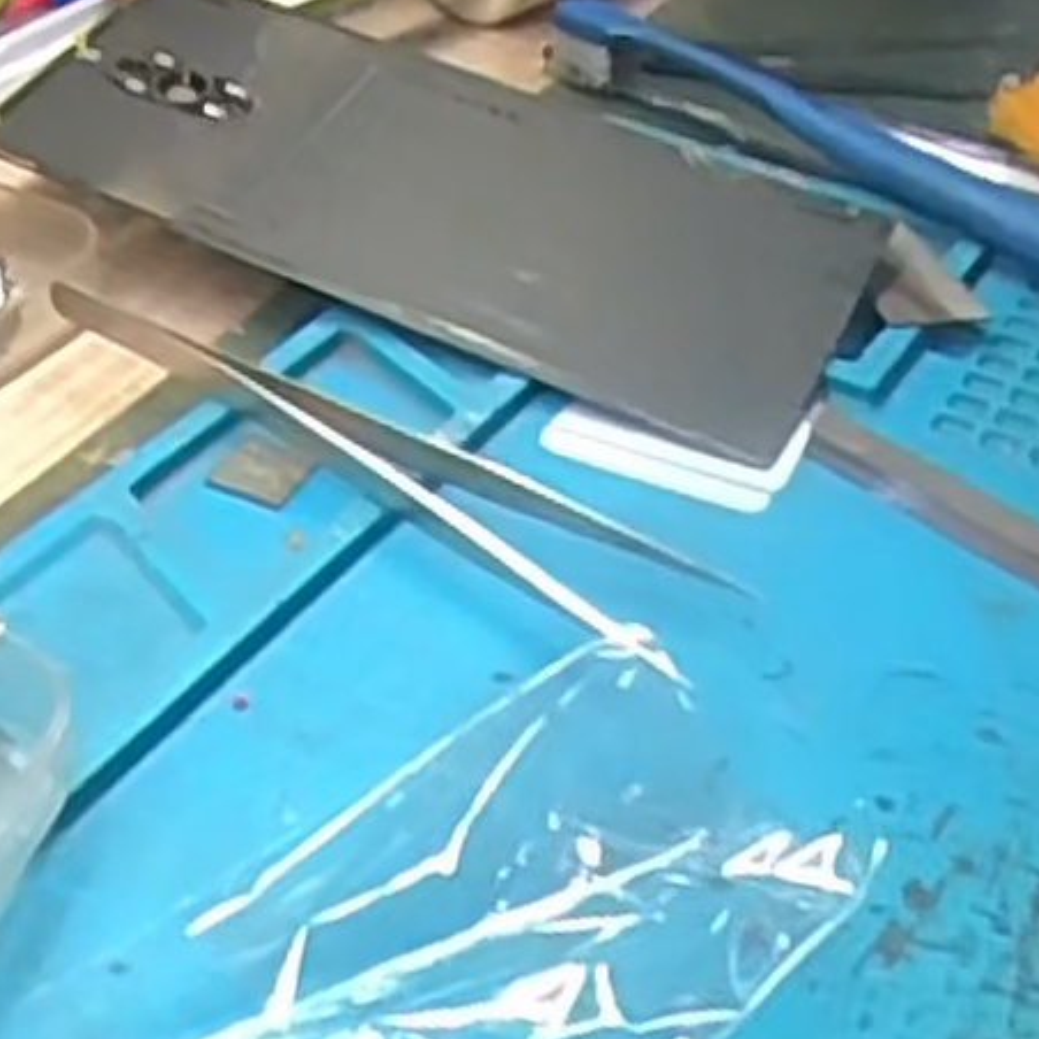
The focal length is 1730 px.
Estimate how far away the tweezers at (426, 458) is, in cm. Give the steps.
Opposite edges: (52, 306), (666, 653)
True size across the view ≈ 11.1 cm
Size in the image = √((666 - 52)² + (653 - 306)²) = 705 px
Distance from the camera = focal length · true size / size in the image = 1730 · 11.1 / 705 = 27.2 cm
